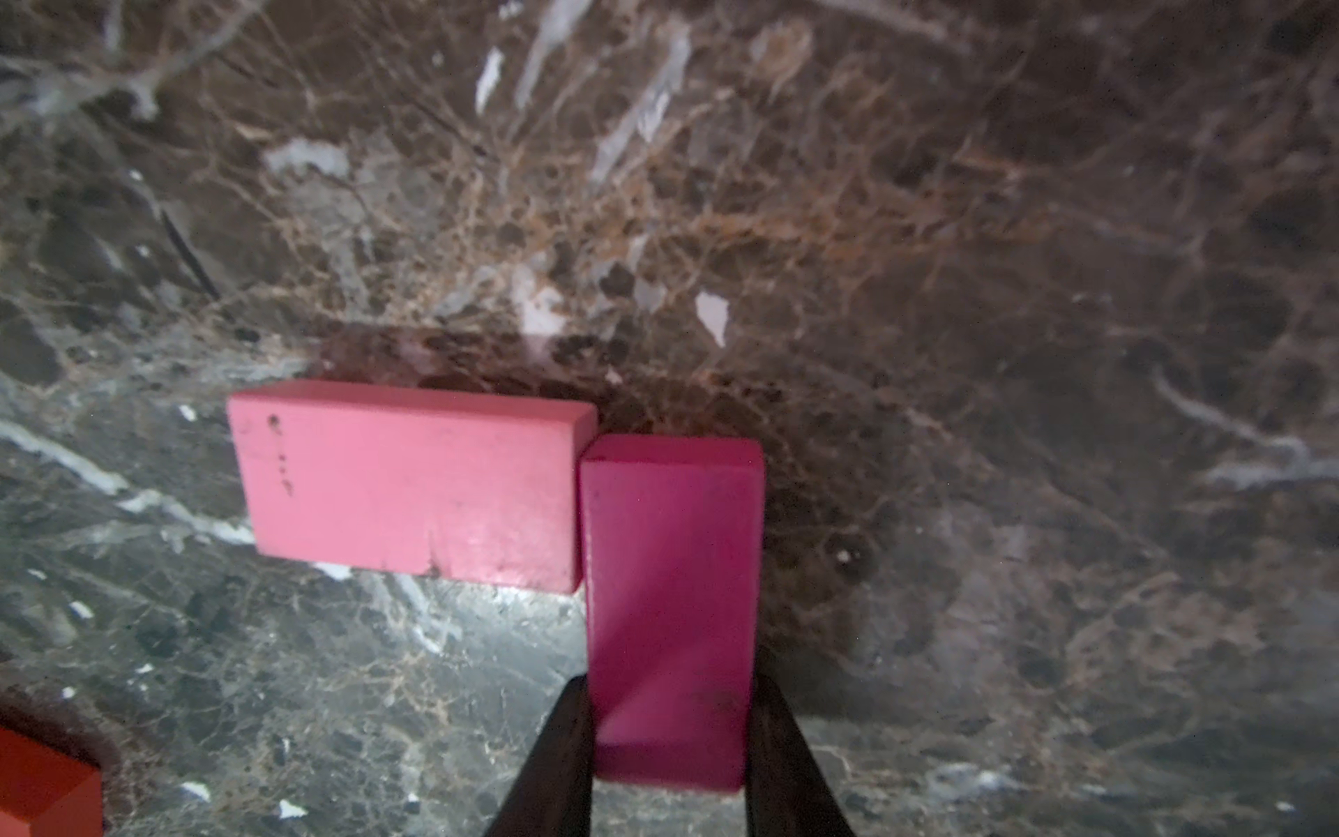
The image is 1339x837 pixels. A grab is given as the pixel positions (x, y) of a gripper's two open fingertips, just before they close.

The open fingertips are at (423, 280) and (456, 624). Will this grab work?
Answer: Yes

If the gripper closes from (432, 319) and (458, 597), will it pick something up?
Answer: Yes

